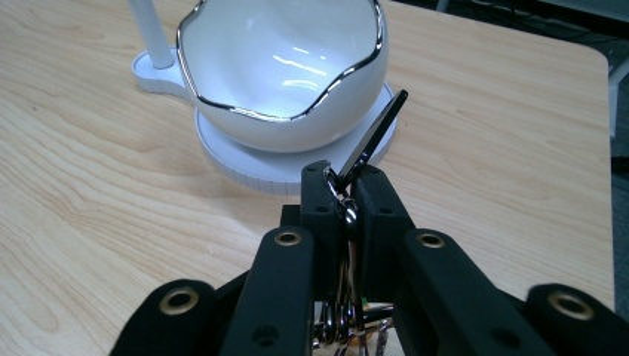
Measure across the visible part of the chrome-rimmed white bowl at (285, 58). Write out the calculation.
Real span: about 12.2 cm
Edges: (183, 76), (383, 76)
Span in pixels = 383 - 183 = 200 px
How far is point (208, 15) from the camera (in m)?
0.223
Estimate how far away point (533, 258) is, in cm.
20.5
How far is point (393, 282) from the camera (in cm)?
8.1
